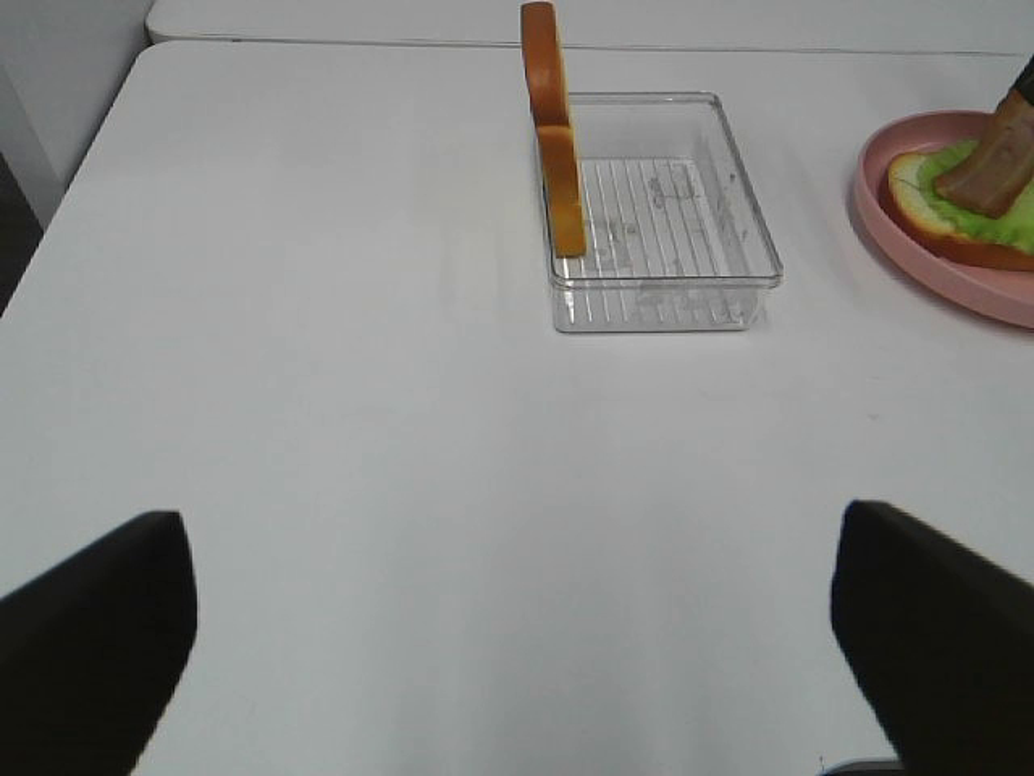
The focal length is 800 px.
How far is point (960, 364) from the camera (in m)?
0.477
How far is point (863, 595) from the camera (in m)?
0.113
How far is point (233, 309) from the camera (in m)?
0.485
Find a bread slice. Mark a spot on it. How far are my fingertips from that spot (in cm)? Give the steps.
Where the fingertips would meet: at (513, 562), depth ≈ 12.1 cm
Bread slice: at (910, 202), depth ≈ 53.6 cm
Ahead = object depth - fingertip depth = 53.6 - 12.1 = 41.5 cm
Right of the fingertips ≈ 26.4 cm
Down from the fingertips ≈ -13.1 cm
Straight-line distance = √(ahead² + right² + down²) = √(41.5² + 26.4² + (-13.1)²) = 50.9 cm
